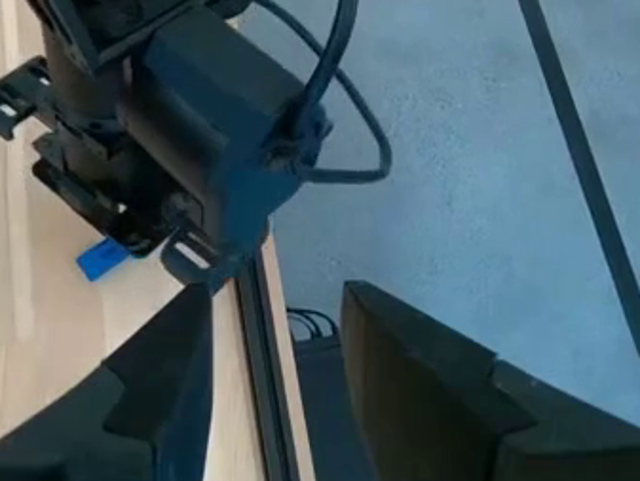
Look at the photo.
Operator: Looking at this photo, what's the depth of the spot at column 559, row 18?
Robot: 2.005 m
Operator: Which of the spot at column 249, row 267 and the spot at column 487, row 369 is at the greater distance from the camera?
Robot: the spot at column 249, row 267
Operator: What is the direct line distance between the spot at column 242, row 468 and the spot at column 4, row 236?
Robot: 0.235 m
Operator: Relative to the camera, is the spot at column 4, row 236 nearer than the spot at column 449, row 187?
Robot: yes
